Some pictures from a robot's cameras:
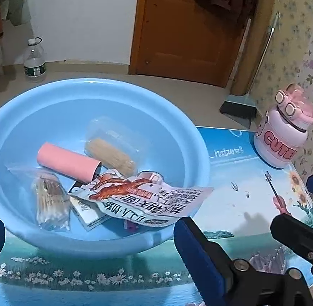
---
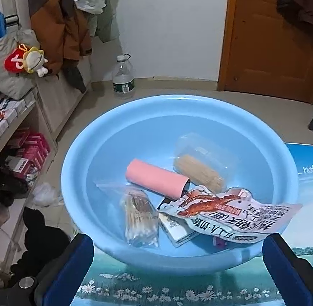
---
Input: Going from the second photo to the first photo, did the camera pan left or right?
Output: right
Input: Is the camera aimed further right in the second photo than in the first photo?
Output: no
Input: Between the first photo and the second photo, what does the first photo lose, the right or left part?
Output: left
